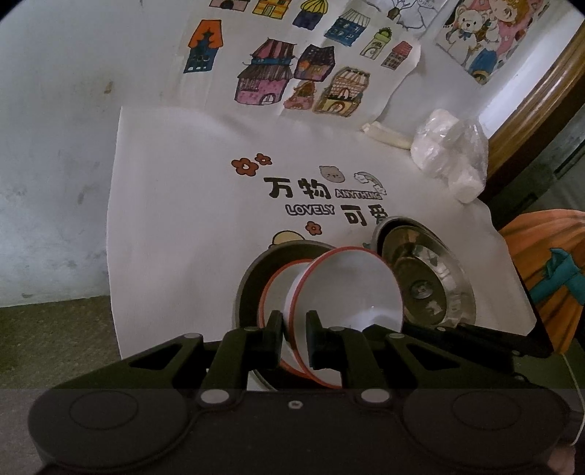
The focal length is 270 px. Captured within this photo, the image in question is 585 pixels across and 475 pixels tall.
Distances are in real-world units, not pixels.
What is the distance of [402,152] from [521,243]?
0.592m

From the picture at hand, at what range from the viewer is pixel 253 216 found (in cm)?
26.9

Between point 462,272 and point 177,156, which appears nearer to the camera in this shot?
point 177,156

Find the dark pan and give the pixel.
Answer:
[252, 281]

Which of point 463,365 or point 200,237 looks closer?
point 463,365

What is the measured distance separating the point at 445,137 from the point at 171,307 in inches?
20.70

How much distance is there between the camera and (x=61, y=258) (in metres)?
0.457

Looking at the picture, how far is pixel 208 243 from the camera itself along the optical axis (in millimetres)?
232

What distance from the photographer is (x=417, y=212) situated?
41.3cm

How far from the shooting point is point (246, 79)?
0.323 metres

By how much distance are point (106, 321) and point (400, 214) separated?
81.3cm

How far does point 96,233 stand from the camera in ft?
1.476

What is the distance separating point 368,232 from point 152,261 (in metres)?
0.246

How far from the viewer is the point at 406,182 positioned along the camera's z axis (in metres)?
0.451

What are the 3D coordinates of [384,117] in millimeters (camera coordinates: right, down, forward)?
(177, -267, 477)

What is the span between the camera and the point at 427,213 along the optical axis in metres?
0.425

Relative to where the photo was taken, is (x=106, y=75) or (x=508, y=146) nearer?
(x=106, y=75)

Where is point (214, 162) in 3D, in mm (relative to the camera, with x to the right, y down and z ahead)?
(-90, -100, 286)
